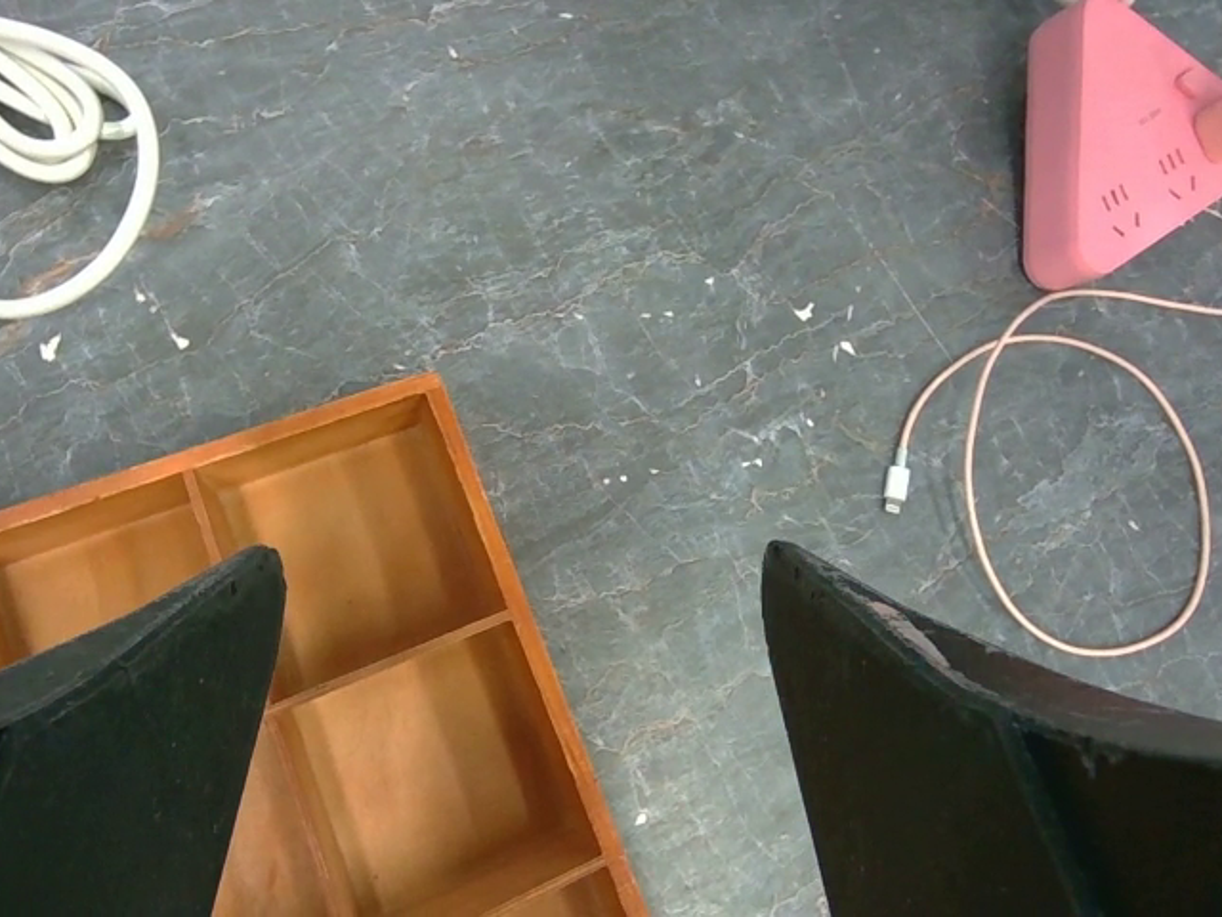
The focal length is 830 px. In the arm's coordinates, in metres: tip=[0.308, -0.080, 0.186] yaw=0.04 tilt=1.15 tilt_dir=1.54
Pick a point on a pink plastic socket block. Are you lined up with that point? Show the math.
Pink plastic socket block: pixel (1121, 176)
Where the gripper would land if lowered vertically: (464, 617)
Error right in the picture: about 0.301 m
Error up in the picture: about 0.202 m
Picture right, in the arm's axes = (cos(yaw), sin(yaw)) = (cos(0.04), sin(0.04)) = (0.999, 0.040)
Picture up, in the arm's axes = (-sin(yaw), cos(yaw)) = (-0.040, 0.999)
Move = error right * picture right + error up * picture up = 0.301 * (0.999, 0.040) + 0.202 * (-0.040, 0.999) = (0.293, 0.214) m
Target = tip + move = (0.308, -0.080) + (0.293, 0.214) = (0.601, 0.134) m
Length of the move = sqrt(0.293^2 + 0.214^2) = 0.363 m
Lined up (within 0.02 m)? 0.363 >= 0.02, so no
